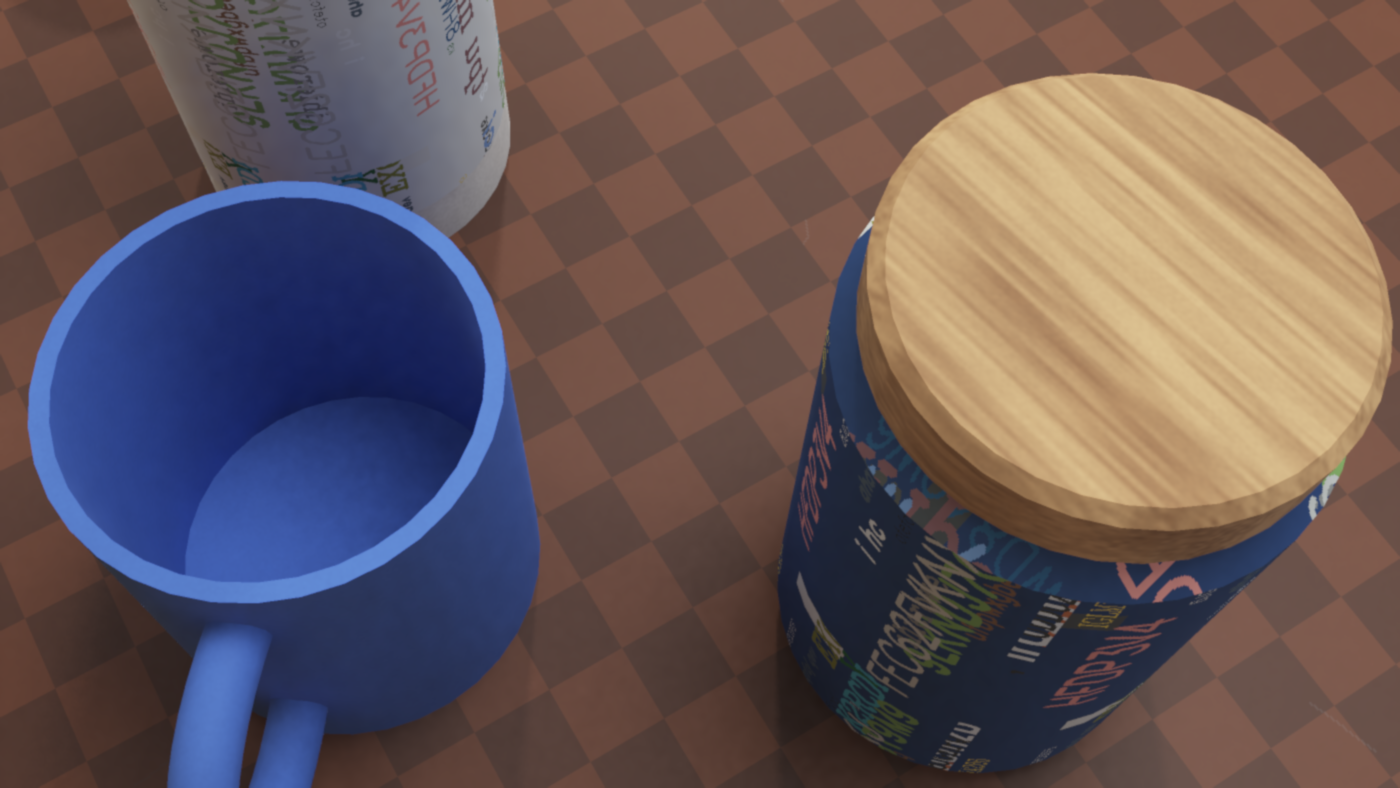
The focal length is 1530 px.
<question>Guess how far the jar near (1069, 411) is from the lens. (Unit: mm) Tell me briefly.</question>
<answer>The estimated depth of the jar near (1069, 411) from the camera is 178 millimeters.</answer>
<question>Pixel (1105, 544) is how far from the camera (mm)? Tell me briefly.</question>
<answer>Pixel (1105, 544) is at a depth of 179 millimeters.</answer>
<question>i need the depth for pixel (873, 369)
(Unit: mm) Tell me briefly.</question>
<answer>Measured from the camera, pixel (873, 369) is 189 millimeters away.</answer>
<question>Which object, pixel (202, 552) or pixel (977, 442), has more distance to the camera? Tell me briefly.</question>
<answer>Comparing how far pixel (202, 552) and pixel (977, 442) are from the camera, the farther is pixel (202, 552).</answer>
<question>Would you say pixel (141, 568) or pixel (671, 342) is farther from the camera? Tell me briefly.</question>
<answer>Given pixel (141, 568) and pixel (671, 342), the farther one from the lens is pixel (671, 342).</answer>
